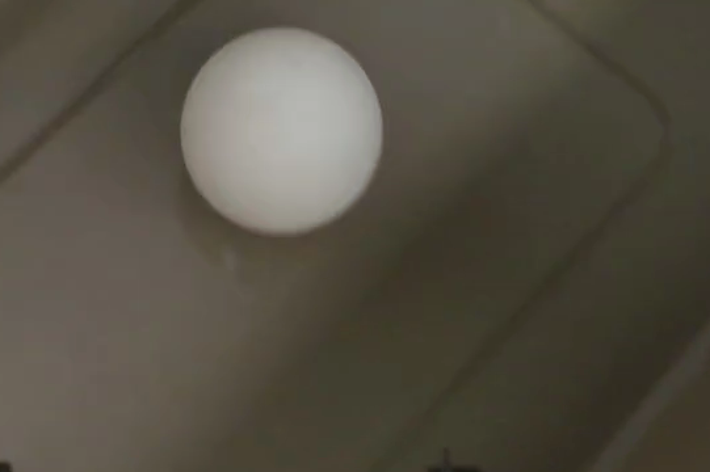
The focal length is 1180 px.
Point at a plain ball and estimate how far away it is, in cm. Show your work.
Position in the image: (281, 121)
Edge pixels: (282, 28), (282, 235)
Apparent size = 235 - 28 = 207 px
Real size ≈ 4.2 cm
Depth = focal length × real size / apparent size = 1180 × 4.2 / 207 = 23.9 cm
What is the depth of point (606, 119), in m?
0.276
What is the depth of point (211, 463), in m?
0.249
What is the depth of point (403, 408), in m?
0.253
